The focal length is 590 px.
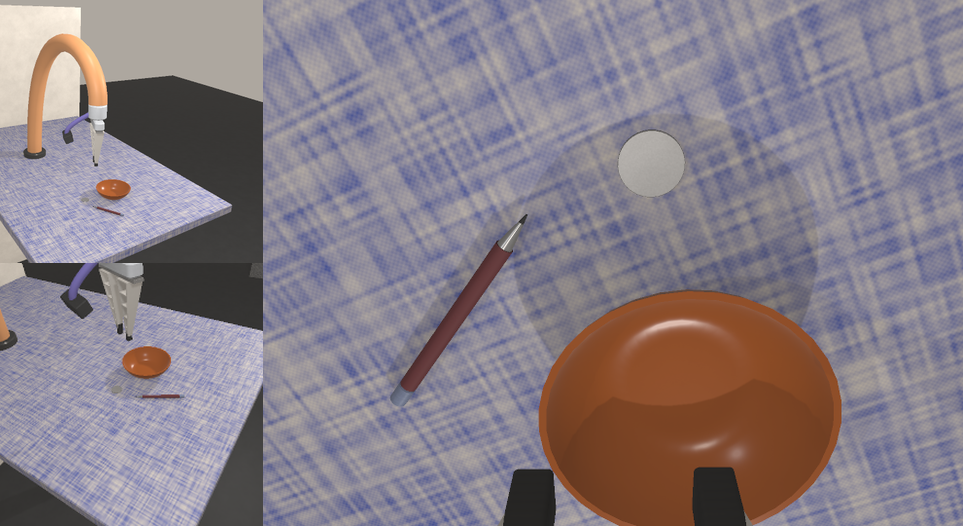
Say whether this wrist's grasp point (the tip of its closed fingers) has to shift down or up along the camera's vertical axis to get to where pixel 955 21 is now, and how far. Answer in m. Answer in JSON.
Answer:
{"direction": "up", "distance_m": 0.124}

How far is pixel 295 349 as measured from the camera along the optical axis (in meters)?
0.258

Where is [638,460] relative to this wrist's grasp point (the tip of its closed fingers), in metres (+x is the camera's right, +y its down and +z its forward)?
(0.010, 0.048, 0.156)

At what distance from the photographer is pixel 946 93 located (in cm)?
20.9

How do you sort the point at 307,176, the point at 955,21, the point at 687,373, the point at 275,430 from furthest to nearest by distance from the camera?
the point at 275,430 > the point at 687,373 > the point at 307,176 > the point at 955,21

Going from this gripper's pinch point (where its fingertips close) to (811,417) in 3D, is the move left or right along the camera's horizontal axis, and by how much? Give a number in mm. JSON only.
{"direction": "right", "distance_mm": 79}

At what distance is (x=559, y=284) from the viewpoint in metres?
0.242

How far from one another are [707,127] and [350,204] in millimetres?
142

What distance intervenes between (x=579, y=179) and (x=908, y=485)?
214 millimetres

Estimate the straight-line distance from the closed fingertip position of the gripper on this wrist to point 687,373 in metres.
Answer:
0.148

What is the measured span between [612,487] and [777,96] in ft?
0.572

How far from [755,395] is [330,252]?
189 mm

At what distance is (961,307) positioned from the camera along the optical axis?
0.794 feet

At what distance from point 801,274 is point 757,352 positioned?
0.123 ft

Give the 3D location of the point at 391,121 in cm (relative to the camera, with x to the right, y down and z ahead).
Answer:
(-8.2, -5.3, 21.8)

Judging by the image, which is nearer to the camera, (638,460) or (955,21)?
(955,21)

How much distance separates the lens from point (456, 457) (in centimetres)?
28.0

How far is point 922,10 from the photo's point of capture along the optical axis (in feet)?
0.653

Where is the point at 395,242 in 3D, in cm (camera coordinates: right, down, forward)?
(-8.8, -0.8, 23.7)

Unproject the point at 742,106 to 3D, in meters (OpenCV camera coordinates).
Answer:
(0.047, -0.057, 0.213)

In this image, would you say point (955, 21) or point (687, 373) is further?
point (687, 373)

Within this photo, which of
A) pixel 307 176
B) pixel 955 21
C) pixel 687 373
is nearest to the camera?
pixel 955 21

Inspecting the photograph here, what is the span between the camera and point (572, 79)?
21.0 centimetres

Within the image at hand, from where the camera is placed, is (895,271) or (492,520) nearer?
(895,271)

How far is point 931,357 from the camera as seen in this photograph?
0.252 metres

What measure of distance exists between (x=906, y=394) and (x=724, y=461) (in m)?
0.086

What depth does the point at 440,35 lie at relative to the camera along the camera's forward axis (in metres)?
0.206
